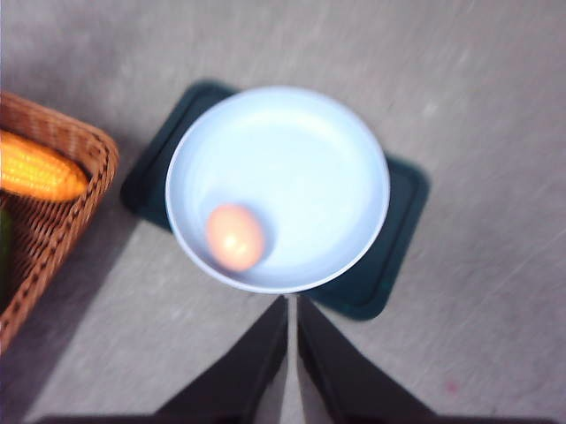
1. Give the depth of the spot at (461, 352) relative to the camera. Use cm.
about 34.4 cm
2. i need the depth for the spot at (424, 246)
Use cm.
about 37.6 cm
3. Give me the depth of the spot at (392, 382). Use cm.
about 7.6 cm
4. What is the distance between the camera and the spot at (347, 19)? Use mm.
about 466 mm
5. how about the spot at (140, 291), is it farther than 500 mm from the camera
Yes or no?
no
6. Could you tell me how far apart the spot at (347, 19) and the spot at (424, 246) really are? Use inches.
about 10.9 in
